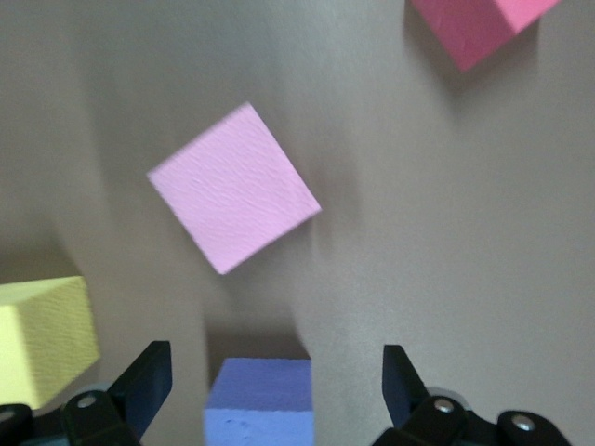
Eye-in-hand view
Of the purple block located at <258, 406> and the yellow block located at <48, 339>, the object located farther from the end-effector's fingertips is the yellow block.
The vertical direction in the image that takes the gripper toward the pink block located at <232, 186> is up.
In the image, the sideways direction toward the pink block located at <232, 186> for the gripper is left.
